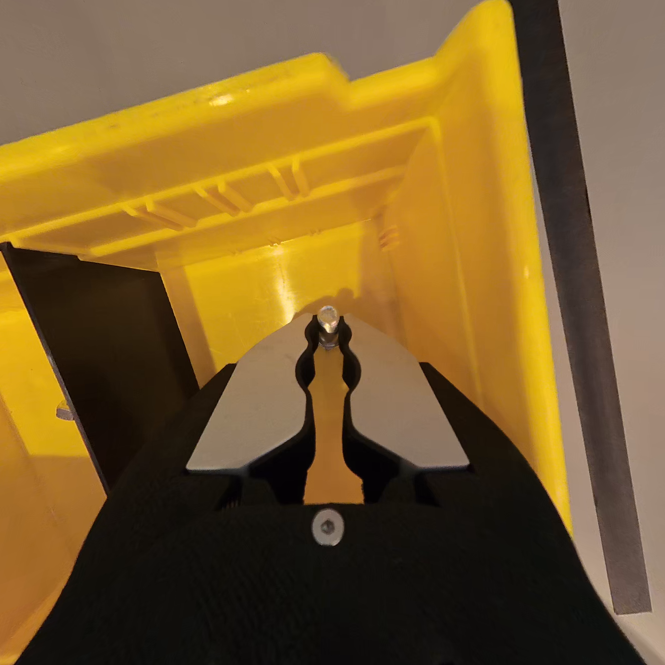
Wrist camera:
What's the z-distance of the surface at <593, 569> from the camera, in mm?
I'd say 192 mm.
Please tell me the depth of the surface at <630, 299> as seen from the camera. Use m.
That's 0.160 m.
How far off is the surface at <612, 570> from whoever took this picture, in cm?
It's 19.2 cm away.
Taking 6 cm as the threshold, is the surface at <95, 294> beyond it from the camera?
Yep
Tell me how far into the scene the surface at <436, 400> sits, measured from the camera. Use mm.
Close to 82 mm.
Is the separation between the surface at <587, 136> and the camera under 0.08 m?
Nope
